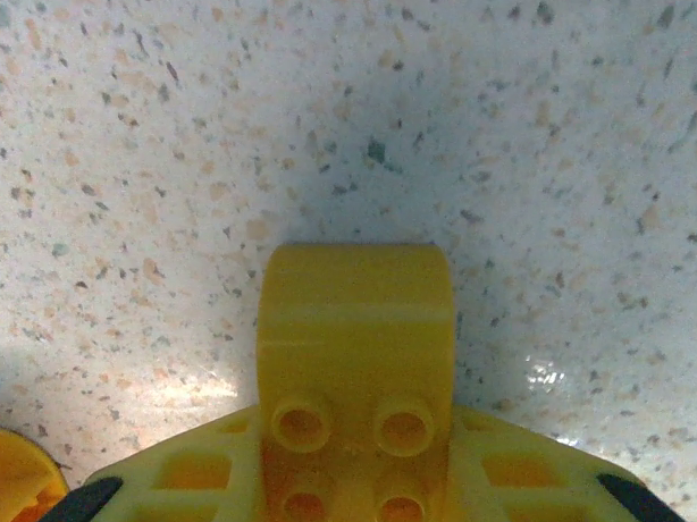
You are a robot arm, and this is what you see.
Q: Need depth of the point at [582, 126] from the camera.
a. 7.6 cm b. 14.7 cm
A: a
Q: the depth at the point at [556, 188]?
a. 15.1 cm b. 7.9 cm
A: b
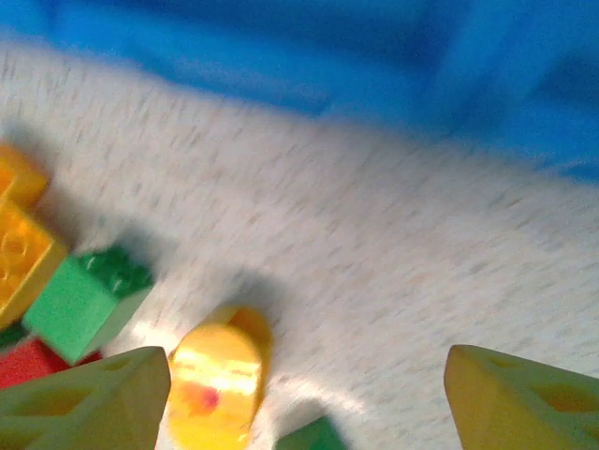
Q: Need depth of the point at [369, 34] from the camera.
a. 33.5 cm b. 16.4 cm c. 23.5 cm d. 11.5 cm
A: b
Q: the depth at the point at [19, 165]?
a. 17.8 cm b. 10.9 cm c. 29.0 cm
A: a
